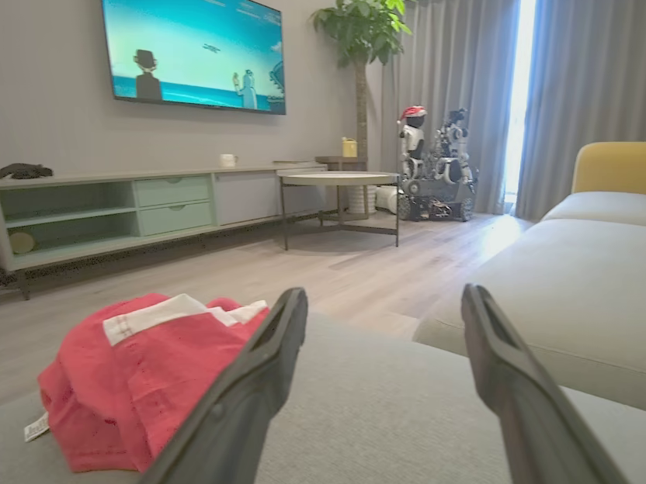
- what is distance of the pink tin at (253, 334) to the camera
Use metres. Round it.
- This image doesn't seem to have a pink tin in it.
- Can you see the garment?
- Yes
